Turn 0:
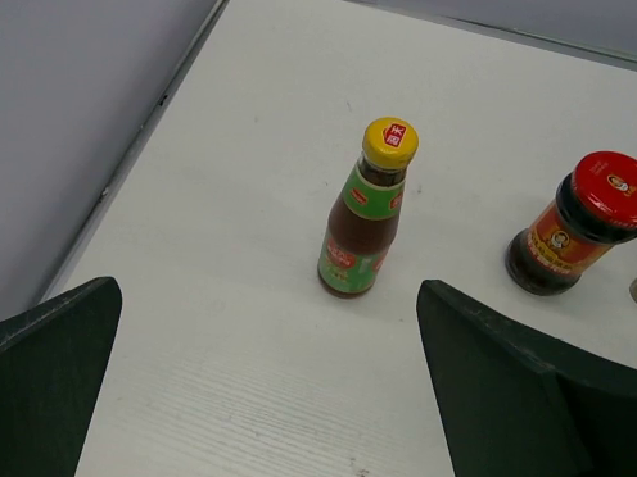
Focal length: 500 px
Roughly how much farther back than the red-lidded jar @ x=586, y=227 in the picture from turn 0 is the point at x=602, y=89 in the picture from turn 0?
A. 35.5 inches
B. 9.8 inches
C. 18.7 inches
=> B
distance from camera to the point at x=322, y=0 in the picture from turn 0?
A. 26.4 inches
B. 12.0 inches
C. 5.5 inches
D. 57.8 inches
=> A
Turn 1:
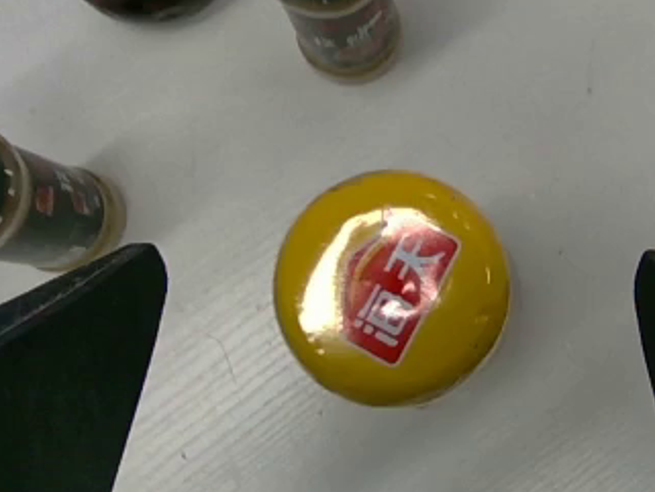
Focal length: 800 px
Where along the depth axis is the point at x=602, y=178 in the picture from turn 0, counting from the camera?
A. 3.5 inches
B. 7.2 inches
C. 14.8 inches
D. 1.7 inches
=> C
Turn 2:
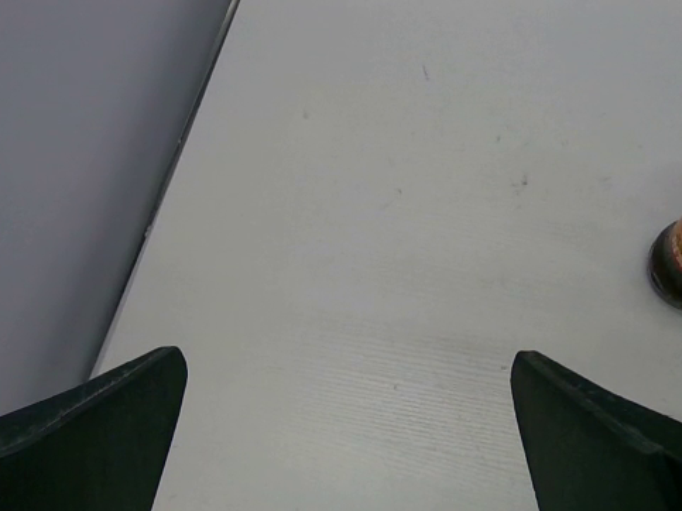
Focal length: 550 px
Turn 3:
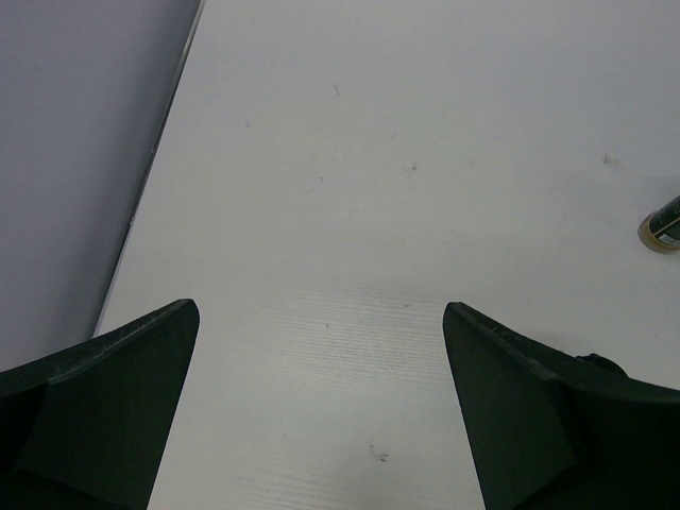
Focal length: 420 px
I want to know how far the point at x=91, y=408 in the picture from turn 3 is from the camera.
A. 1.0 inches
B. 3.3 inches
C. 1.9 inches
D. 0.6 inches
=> B
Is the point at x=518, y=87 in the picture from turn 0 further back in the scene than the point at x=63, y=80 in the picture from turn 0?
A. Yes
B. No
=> A
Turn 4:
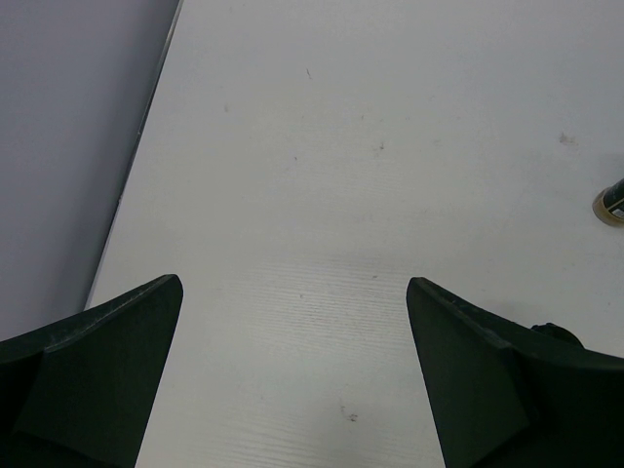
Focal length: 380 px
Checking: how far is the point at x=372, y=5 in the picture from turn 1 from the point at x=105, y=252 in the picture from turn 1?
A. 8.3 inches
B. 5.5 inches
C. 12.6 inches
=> B
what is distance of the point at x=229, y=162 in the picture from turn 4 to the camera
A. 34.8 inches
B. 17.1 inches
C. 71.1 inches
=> B
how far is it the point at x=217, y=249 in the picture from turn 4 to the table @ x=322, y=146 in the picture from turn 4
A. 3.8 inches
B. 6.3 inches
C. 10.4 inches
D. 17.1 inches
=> B
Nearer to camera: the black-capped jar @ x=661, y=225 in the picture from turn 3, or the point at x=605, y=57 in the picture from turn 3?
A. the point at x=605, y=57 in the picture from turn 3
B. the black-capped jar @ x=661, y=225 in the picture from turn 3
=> B
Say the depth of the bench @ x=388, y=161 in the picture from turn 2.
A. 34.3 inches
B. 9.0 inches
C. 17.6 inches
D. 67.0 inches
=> C
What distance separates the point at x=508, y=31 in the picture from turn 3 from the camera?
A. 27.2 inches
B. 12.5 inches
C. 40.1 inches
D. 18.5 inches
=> D
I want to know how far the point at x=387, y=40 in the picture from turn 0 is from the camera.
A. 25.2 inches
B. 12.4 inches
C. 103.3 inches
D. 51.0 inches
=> A
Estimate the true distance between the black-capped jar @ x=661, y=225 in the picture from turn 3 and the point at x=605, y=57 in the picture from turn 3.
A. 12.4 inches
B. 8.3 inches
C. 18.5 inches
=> B
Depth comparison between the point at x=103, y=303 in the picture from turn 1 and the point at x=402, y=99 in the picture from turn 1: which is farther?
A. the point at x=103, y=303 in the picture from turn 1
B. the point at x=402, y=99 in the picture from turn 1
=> B
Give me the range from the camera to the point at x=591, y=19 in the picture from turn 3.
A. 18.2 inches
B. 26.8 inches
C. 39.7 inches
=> A
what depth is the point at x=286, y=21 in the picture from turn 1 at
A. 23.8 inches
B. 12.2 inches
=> B
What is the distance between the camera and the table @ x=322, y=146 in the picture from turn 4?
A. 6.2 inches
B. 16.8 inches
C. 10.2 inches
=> B
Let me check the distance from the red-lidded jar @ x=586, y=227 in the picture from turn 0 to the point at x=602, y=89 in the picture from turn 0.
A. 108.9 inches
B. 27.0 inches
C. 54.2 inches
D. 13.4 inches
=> D
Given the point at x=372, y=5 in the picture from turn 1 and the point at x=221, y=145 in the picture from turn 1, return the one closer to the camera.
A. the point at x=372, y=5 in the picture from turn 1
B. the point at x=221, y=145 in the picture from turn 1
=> A
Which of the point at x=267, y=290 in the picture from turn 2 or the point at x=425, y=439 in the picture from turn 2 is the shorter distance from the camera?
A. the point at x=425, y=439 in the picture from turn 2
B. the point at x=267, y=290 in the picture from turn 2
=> A
